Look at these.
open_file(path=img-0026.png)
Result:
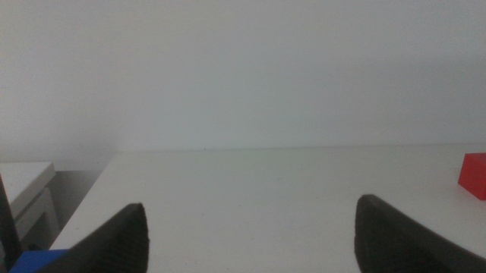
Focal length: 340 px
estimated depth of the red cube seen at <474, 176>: 49.9 centimetres
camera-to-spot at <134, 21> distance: 57.2 centimetres
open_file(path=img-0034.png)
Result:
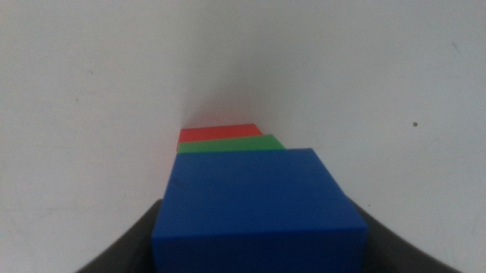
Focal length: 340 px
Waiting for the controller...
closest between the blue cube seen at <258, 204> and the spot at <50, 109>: The blue cube seen at <258, 204>
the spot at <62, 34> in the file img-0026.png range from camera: 57.7 centimetres
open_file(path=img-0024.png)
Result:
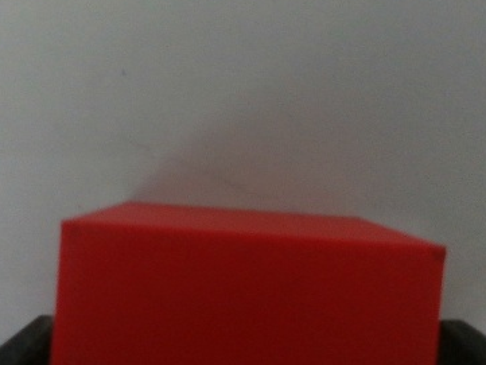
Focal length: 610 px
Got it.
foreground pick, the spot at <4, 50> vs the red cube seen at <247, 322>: The red cube seen at <247, 322>
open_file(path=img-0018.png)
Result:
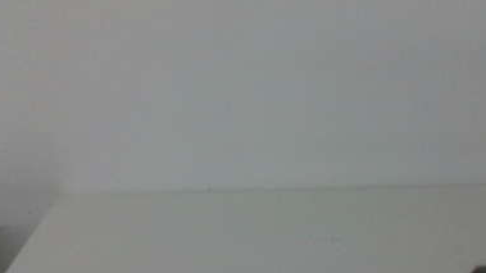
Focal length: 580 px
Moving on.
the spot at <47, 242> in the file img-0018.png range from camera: 57.3 centimetres
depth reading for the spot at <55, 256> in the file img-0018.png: 54.5 centimetres
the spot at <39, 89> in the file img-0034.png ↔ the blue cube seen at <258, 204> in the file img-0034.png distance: 17.9 centimetres
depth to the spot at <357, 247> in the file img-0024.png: 9.6 centimetres
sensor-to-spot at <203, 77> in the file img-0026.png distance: 60.9 centimetres
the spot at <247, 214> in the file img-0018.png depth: 61.0 centimetres
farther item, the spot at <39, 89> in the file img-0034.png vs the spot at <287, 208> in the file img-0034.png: The spot at <39, 89> in the file img-0034.png
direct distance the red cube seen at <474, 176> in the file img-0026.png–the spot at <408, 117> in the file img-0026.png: 17.6 centimetres
